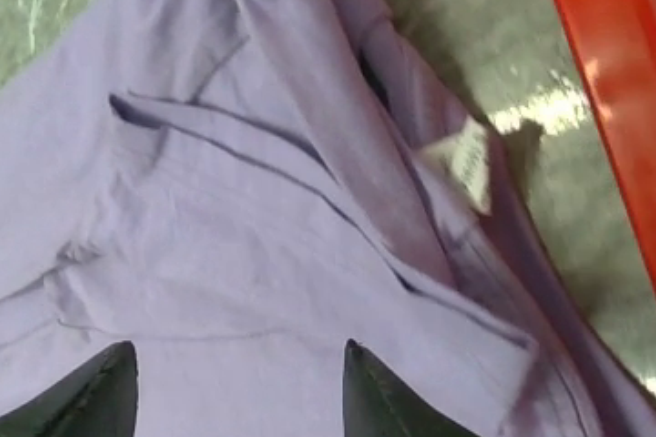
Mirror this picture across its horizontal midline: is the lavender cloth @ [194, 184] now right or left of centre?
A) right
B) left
B)
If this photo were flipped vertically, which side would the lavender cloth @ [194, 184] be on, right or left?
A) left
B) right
A)
